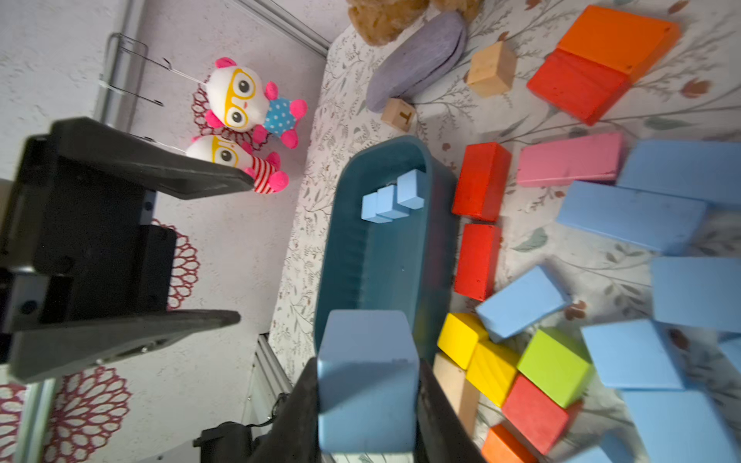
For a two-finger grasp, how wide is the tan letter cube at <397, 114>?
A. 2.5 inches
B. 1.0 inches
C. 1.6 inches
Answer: C
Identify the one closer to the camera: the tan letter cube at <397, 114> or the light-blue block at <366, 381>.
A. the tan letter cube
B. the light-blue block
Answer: B
